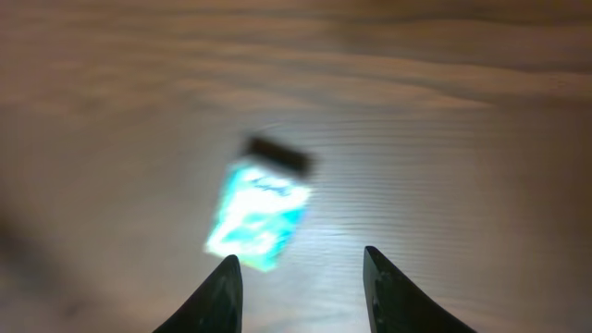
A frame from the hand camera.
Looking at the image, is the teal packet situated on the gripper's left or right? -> left
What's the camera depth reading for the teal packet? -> 21.8 centimetres
